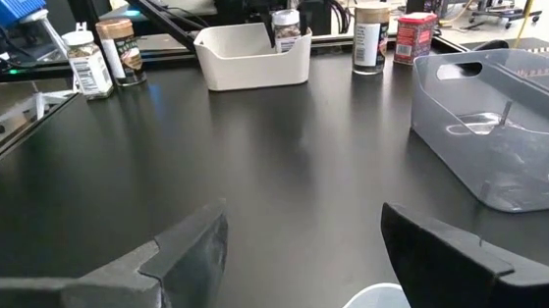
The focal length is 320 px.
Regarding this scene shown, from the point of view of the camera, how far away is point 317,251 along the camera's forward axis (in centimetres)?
24.7

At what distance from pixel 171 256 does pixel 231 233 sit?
21.1cm

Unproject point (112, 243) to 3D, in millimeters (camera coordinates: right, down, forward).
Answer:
(-140, 77, 272)

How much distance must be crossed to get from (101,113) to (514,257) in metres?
0.582

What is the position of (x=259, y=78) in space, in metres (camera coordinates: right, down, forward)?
(-0.025, -0.130, 0.554)

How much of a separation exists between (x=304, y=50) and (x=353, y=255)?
38.9 cm

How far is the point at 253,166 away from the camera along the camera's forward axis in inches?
14.20

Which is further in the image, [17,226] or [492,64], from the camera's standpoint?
[492,64]

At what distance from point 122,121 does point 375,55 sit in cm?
43.9

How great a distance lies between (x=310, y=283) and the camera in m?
0.223

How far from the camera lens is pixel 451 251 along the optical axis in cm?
6.9

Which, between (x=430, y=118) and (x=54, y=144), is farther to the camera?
(x=54, y=144)

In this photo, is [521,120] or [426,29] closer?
[521,120]

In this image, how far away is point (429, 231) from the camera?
0.079 metres

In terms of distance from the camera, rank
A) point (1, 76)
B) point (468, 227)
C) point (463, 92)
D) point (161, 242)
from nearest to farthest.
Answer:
1. point (161, 242)
2. point (468, 227)
3. point (463, 92)
4. point (1, 76)

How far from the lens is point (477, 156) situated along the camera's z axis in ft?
0.914

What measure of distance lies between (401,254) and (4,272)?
1.012 feet

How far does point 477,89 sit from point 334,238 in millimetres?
283

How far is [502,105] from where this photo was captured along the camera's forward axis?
398 millimetres

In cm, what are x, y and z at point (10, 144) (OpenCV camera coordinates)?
(-37.3, -1.3, 44.8)

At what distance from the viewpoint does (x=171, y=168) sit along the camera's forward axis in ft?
1.212

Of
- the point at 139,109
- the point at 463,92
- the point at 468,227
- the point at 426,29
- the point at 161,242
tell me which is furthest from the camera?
the point at 426,29

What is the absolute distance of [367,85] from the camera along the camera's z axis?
54.7 centimetres
